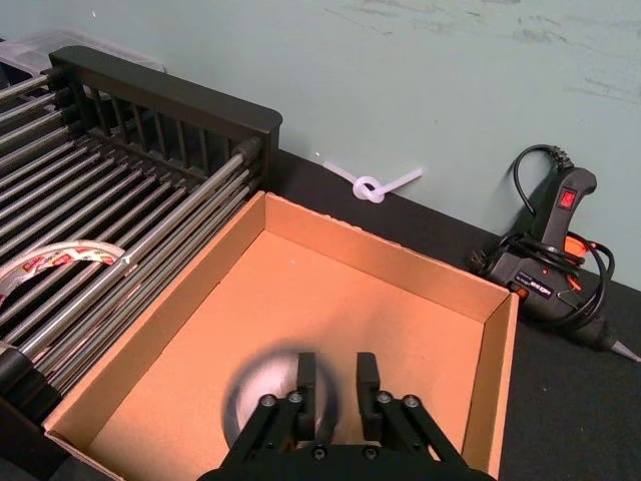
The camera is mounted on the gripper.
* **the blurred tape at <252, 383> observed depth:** 9.5 inches.
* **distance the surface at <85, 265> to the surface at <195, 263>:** 3.7 inches.
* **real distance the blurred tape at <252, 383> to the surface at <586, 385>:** 8.8 inches.
